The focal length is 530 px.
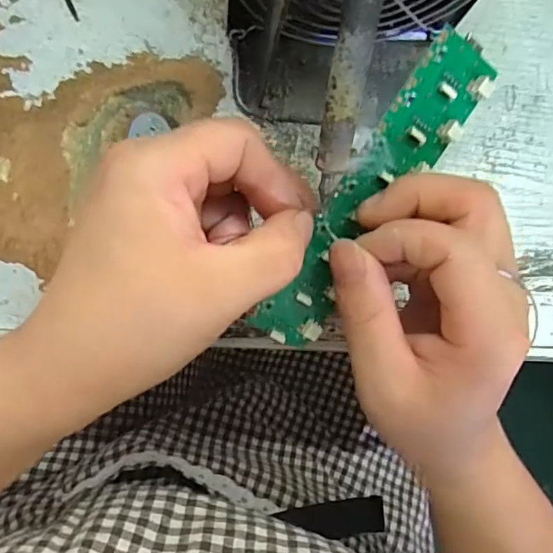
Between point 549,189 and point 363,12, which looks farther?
point 549,189

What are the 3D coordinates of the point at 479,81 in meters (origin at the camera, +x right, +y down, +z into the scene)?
(0.078, -0.075, 0.207)

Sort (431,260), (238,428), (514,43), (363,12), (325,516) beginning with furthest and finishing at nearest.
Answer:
(238,428) > (325,516) > (514,43) > (431,260) > (363,12)

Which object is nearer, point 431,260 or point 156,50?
point 431,260

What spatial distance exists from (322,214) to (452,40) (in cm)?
8.0

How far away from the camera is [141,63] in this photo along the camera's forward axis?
0.904ft

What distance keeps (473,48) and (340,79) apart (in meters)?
0.066

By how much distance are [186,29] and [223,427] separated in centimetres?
28.8

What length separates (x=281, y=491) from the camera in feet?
1.206

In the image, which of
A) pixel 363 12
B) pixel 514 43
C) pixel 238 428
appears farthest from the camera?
pixel 238 428

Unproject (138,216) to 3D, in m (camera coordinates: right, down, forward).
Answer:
(-0.042, -0.019, 0.165)

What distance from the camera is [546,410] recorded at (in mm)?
1127

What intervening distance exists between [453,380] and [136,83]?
0.686 ft

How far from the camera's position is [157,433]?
0.399 metres

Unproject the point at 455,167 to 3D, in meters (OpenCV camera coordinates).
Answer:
(0.097, -0.059, 0.290)

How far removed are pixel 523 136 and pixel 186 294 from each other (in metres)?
0.228

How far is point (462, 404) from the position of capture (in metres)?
0.194

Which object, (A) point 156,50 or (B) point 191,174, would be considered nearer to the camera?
(B) point 191,174

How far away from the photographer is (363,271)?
0.198m

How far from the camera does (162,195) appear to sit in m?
0.171

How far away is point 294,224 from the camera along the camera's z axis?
7.66 inches

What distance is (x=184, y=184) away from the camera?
17.4 centimetres

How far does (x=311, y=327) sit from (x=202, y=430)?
0.231 metres
